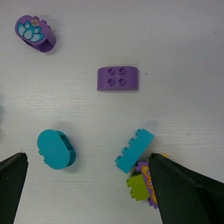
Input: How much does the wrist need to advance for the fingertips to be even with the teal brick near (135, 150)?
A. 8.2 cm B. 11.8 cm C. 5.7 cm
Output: A. 8.2 cm
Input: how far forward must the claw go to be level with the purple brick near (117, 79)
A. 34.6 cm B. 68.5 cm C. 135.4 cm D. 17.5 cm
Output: D. 17.5 cm
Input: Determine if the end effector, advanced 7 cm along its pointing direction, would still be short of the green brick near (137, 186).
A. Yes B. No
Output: B. No
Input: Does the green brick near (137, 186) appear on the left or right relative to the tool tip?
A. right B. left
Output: A. right
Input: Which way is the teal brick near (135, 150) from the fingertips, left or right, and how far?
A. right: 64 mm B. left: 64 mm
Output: A. right: 64 mm
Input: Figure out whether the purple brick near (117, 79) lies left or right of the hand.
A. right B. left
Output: A. right
